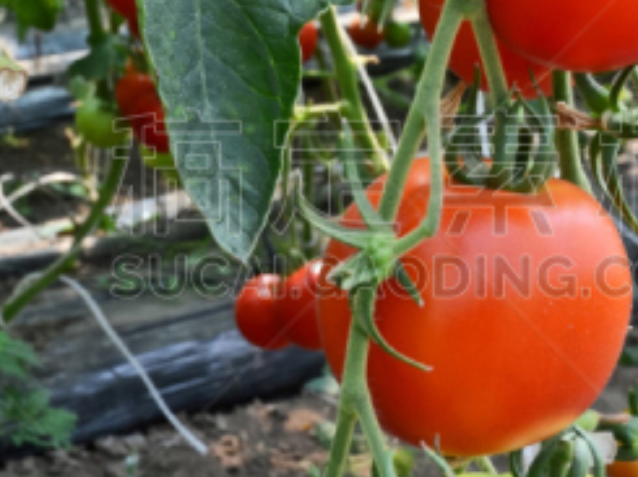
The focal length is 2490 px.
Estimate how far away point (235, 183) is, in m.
0.633
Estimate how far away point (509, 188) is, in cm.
61.4
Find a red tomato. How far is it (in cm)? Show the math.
Position in the image: (493, 316)
Opposite edges: (373, 400), (615, 230)
Size in pixels = √((615 − 373)² + (400 − 230)²) = 296 px
Actual size ≈ 7.1 cm
Depth = focal length × actual size / size in pixels = 2490 × 7.1 / 296 = 59.7 cm
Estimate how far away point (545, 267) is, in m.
0.600
